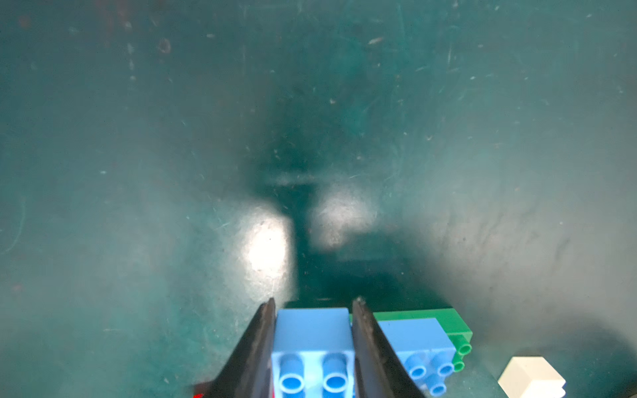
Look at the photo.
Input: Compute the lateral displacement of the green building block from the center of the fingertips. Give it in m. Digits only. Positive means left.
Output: -0.093
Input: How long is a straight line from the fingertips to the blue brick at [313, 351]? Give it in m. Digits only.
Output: 0.015
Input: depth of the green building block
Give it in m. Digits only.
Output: 0.148
